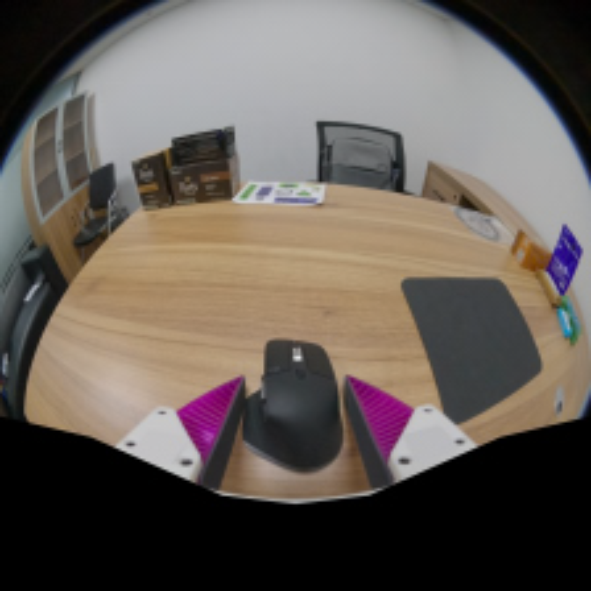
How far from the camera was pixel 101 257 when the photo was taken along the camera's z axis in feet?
1.143

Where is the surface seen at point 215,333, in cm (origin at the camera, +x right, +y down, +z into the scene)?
(-8.8, 4.3, 24.0)

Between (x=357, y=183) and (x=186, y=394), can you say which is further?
(x=357, y=183)

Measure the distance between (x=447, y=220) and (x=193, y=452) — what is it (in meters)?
0.614

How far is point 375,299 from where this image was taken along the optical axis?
0.903ft

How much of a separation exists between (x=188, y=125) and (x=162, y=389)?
73.66 inches

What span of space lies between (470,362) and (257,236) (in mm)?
363

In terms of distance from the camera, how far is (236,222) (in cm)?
40.3

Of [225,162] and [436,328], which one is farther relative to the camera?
[225,162]

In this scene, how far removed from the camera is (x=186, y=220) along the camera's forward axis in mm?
419

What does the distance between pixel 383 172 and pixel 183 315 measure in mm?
935

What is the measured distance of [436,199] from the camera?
40.68 inches

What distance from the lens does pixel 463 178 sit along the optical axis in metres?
0.884

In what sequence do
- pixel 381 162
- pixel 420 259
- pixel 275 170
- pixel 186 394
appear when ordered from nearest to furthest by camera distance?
pixel 186 394
pixel 420 259
pixel 381 162
pixel 275 170

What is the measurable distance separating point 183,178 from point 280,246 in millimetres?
303

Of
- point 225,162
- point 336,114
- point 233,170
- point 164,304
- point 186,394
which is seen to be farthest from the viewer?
point 336,114

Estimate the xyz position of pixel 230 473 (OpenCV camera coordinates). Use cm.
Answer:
(-5.4, 14.8, 14.1)

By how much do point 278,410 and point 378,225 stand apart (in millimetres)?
372

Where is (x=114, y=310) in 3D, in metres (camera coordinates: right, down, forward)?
(-0.262, 0.022, 0.256)

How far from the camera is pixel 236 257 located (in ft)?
1.087

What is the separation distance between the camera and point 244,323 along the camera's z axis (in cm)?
25.0

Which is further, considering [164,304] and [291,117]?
[291,117]

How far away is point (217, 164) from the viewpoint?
40.9 centimetres
